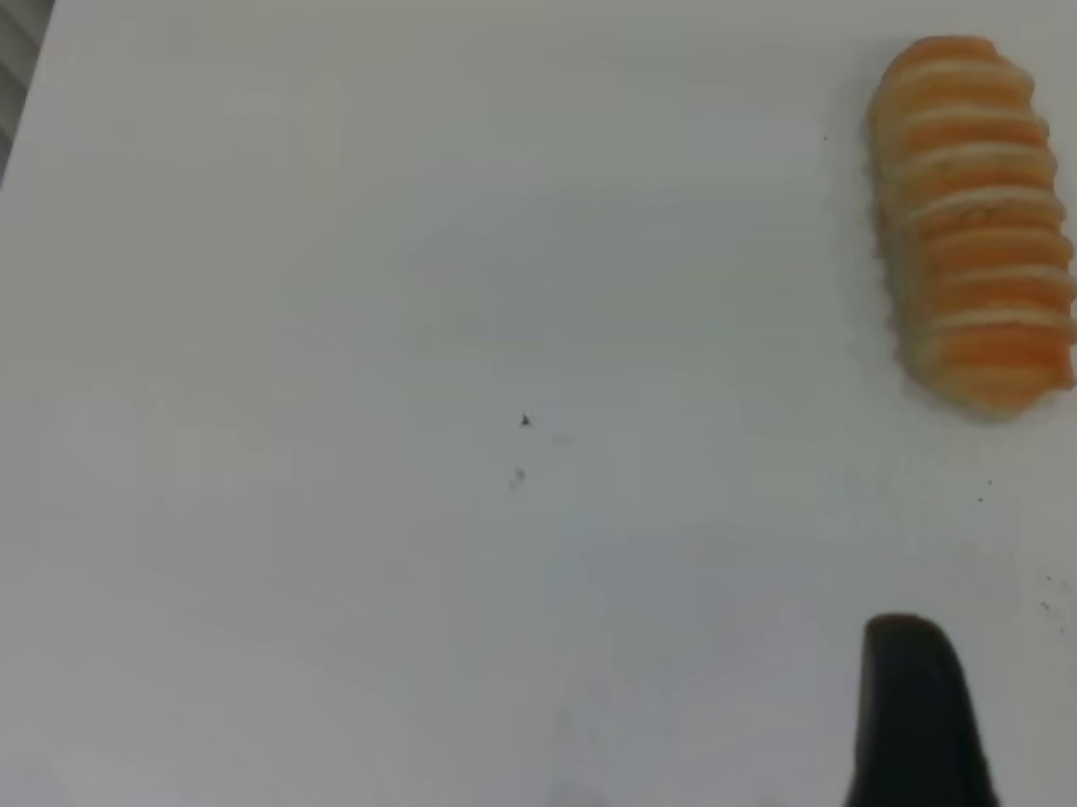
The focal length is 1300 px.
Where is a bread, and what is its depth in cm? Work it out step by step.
Pixel: (978, 221)
Opposite edges: (933, 36), (1010, 417)
Size in the image = sqrt((1010 - 933)^2 + (417 - 36)^2) = 389 px
Real size: about 14.9 cm
Distance = focal length * real size / size in the image = 1300 * 14.9 / 389 = 49.8 cm
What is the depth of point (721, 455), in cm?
46.6
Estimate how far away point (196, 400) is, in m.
0.471
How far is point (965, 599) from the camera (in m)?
0.450
